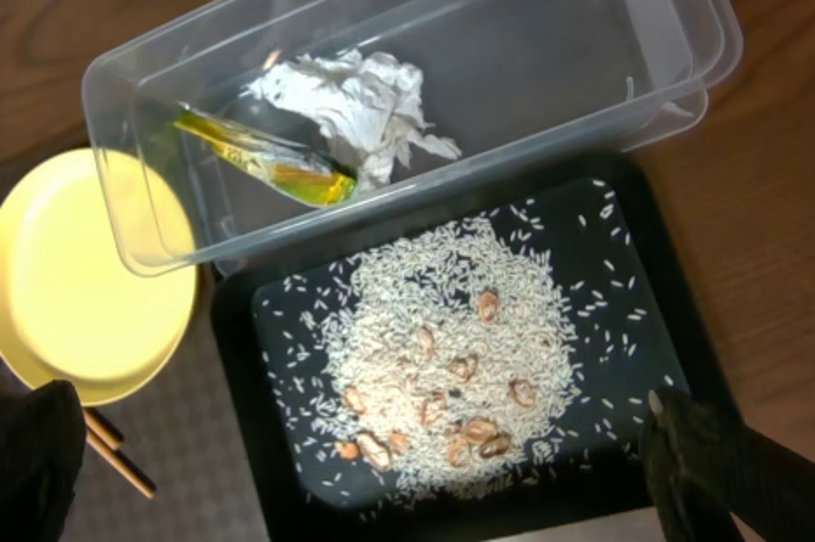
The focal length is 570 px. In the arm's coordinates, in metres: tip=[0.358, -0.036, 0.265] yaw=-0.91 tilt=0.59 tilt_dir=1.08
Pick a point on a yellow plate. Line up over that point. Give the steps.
Yellow plate: pixel (86, 319)
Spot straight below the gripper: (470, 327)
Error right in the image ≈ -0.285 m
Error up in the image ≈ -0.001 m
Image right, in the arm's axes = (cos(yaw), sin(yaw)) = (cos(-0.91), sin(-0.91)) = (0.614, -0.790)
Image up, in the arm's axes = (-sin(yaw), cos(yaw)) = (0.790, 0.614)
Move = error right · image right + error up · image up = -0.285 · (0.614, -0.790) + (-0.001) · (0.790, 0.614) = (-0.176, 0.225) m
New position = tip + move = (0.358, -0.036) + (-0.176, 0.225) = (0.182, 0.189) m
Length of the move = √((-0.176)² + 0.225²) = 0.286 m
Lined up already (within 0.02 m)? 0.286 ≥ 0.02, so no
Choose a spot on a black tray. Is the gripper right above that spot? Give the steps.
Black tray: pixel (595, 182)
Spot straight below the gripper: (470, 327)
Error right in the image ≈ 0.076 m
Error up in the image ≈ 0.088 m
Image right, in the arm's axes = (cos(yaw), sin(yaw)) = (cos(-0.91), sin(-0.91)) = (0.614, -0.790)
Image up, in the arm's axes = (-sin(yaw), cos(yaw)) = (0.790, 0.614)
Move = error right · image right + error up · image up = 0.076 · (0.614, -0.790) + 0.088 · (0.790, 0.614) = (0.116, -0.006) m
New position = tip + move = (0.358, -0.036) + (0.116, -0.006) = (0.474, -0.042) m
Length of the move = √(0.116² + (-0.006)²) = 0.116 m
Lined up (within 0.02 m)? 0.116 ≥ 0.02, so no
